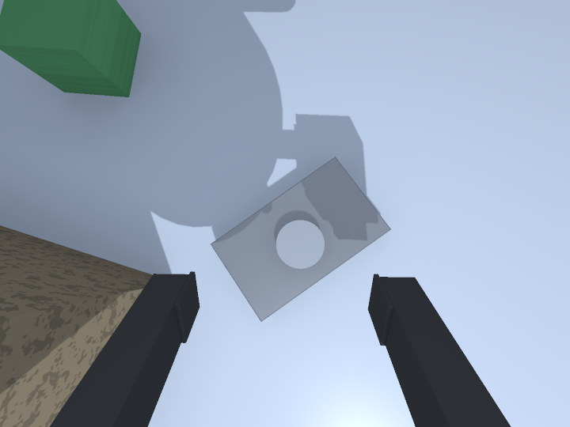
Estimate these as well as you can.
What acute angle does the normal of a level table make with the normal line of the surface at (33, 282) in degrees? 90
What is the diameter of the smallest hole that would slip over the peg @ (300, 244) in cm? 2
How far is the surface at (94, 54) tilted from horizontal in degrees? 90
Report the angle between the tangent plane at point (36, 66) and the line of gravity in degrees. 0
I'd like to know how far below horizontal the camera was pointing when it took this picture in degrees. 82
